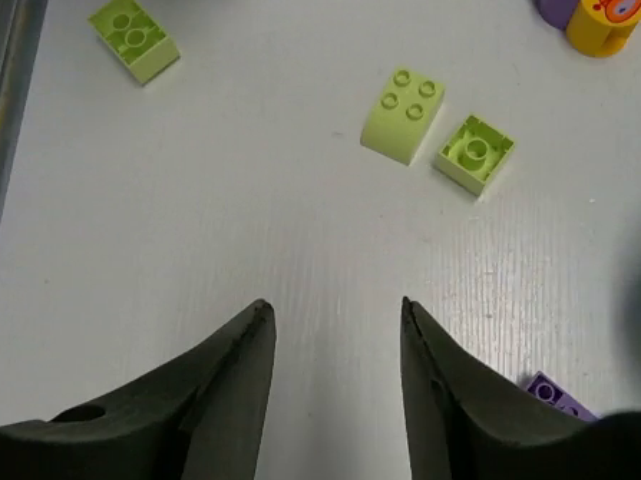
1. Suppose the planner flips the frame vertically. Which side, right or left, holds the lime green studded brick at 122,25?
left
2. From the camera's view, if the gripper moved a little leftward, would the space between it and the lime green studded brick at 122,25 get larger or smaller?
smaller
